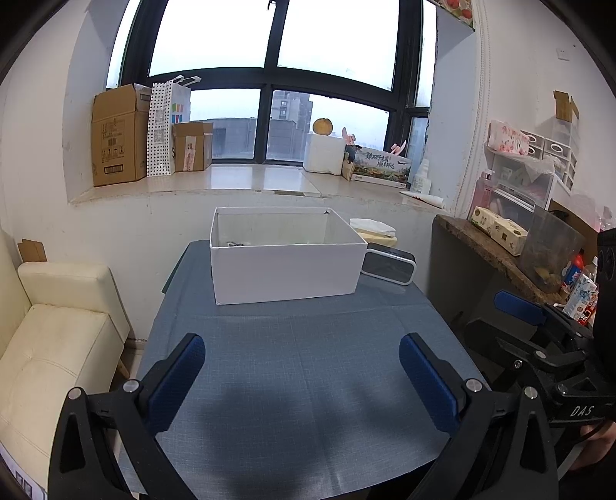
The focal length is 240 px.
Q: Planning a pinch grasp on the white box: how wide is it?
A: Maybe 0.278 m.
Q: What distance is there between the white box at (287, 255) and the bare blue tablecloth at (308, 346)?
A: Around 0.153 m.
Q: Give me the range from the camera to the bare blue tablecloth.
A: The camera is 0.361 m from the bare blue tablecloth.
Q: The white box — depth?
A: 0.394 m from the camera.
